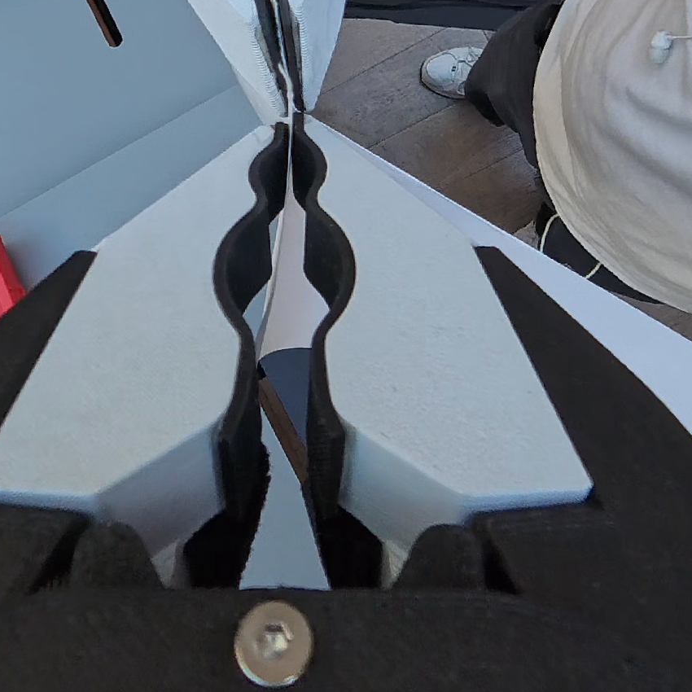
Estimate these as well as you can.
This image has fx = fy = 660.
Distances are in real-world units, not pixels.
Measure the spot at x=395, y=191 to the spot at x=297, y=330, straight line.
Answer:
0.115m.
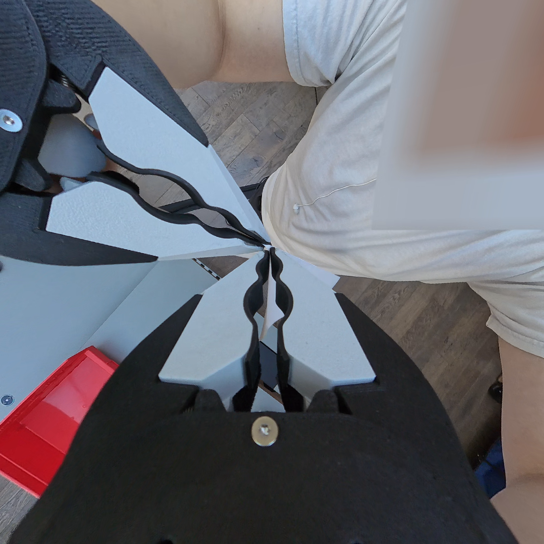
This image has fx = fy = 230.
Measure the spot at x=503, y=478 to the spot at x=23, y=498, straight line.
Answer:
3.144m.
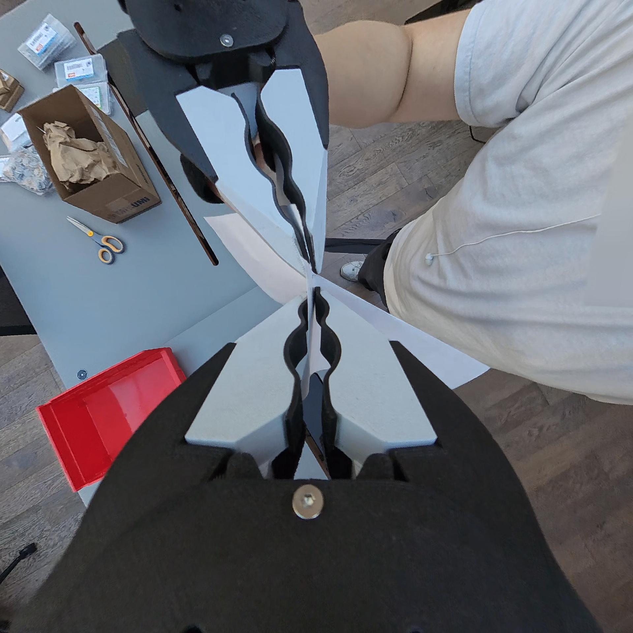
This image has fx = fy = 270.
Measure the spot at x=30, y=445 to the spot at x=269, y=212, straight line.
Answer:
2.366m.
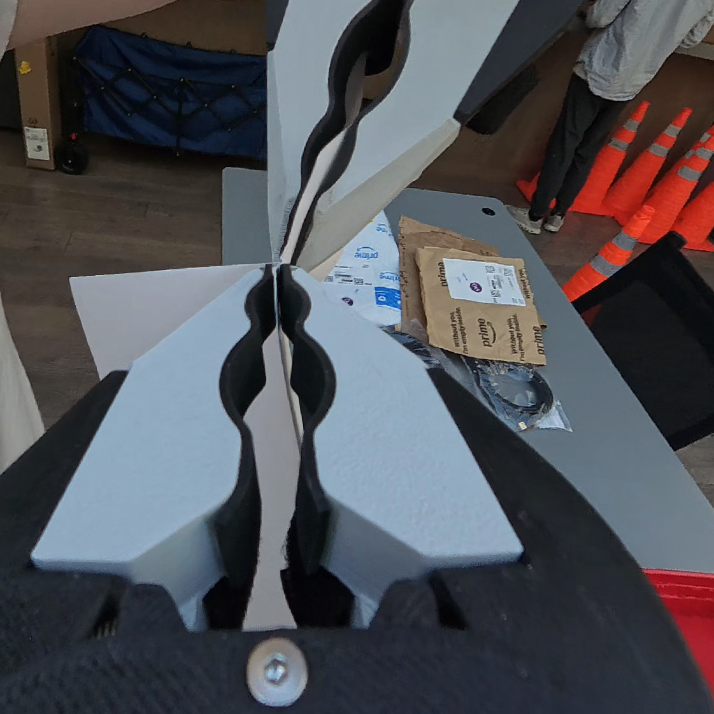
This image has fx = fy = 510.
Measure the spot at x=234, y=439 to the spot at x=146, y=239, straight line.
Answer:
2.418m.
